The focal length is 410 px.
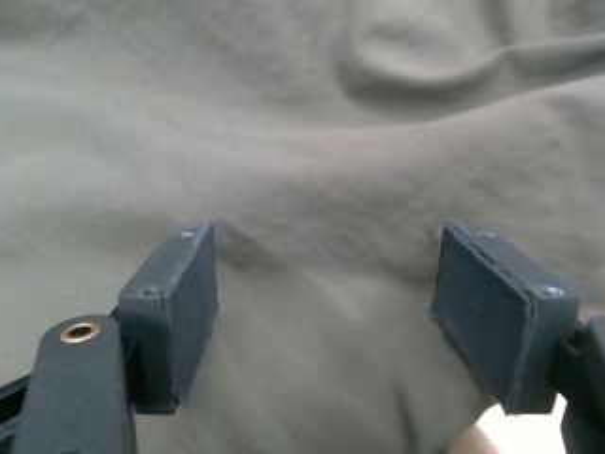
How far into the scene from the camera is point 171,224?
126 millimetres

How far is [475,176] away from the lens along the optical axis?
11.8 cm

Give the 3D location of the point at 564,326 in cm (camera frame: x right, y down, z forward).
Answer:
(4.3, 1.6, 6.8)

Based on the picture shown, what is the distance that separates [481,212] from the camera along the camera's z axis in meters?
0.117

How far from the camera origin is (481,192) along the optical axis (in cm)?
11.8

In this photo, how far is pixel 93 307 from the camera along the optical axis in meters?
0.125

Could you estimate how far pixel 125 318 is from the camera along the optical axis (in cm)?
6.9

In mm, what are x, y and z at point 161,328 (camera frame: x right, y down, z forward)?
(-24, 17, 69)

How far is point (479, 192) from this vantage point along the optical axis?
4.64 inches

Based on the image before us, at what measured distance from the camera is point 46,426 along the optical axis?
0.047 meters

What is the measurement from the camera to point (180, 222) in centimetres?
12.5
